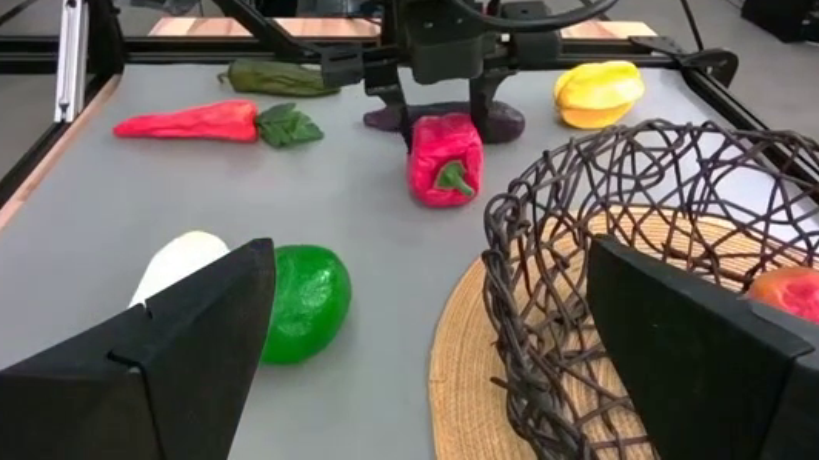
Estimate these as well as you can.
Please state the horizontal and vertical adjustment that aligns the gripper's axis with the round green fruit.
Move 5.8 cm left and 11.0 cm down to align with the round green fruit.
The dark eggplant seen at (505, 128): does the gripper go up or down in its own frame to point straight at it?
To aim directly at the dark eggplant seen at (505, 128), the end effector must shift, in its own frame, down.
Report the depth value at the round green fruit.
The depth is 29.3 cm.
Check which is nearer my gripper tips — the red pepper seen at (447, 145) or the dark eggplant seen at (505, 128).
It's the red pepper.
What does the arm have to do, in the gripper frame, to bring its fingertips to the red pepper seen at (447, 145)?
Measured from the fingertips in the end effector's frame, the red pepper seen at (447, 145) lies 3.2 cm right, 6.0 cm down and 28.9 cm forward.
